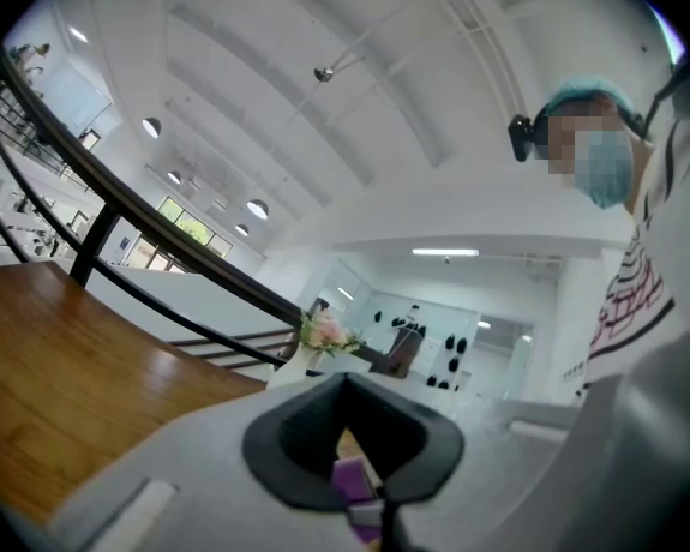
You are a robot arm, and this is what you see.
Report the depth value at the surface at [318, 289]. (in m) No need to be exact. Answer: 3.82 meters
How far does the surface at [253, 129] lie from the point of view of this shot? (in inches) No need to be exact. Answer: 127 inches
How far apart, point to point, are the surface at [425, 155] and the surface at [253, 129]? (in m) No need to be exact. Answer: 3.67 meters
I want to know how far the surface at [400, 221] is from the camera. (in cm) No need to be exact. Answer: 231 centimeters
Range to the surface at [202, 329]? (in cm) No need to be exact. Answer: 52 centimeters
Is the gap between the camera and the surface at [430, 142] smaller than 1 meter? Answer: no
